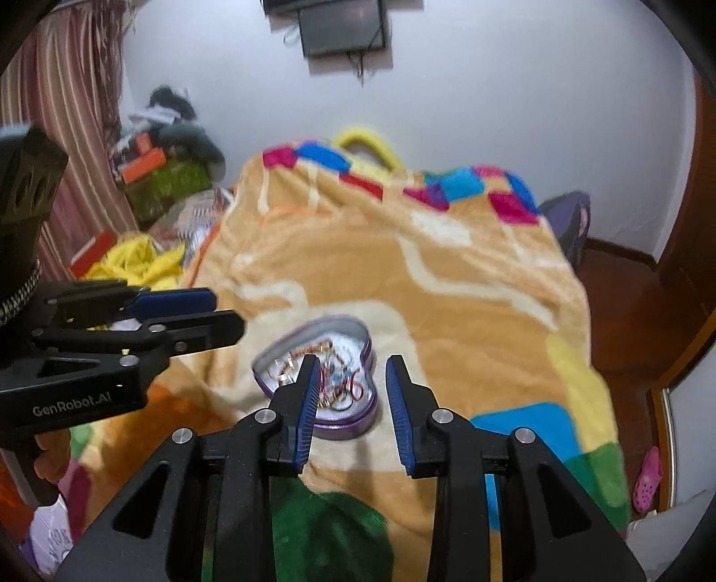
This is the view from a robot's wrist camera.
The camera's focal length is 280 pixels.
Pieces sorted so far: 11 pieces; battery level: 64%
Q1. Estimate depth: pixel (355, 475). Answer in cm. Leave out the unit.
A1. 15.8

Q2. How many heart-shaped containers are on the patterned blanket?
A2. There is one heart-shaped container on the blanket.

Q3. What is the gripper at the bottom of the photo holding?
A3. Nothing, its jaws are empty.

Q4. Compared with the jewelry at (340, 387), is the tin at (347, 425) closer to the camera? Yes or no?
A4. yes

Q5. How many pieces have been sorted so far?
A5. 11 pieces have been sorted so far.

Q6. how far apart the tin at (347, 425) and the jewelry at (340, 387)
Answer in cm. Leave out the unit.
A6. 3.6

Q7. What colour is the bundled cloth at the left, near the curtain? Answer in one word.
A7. Yellow

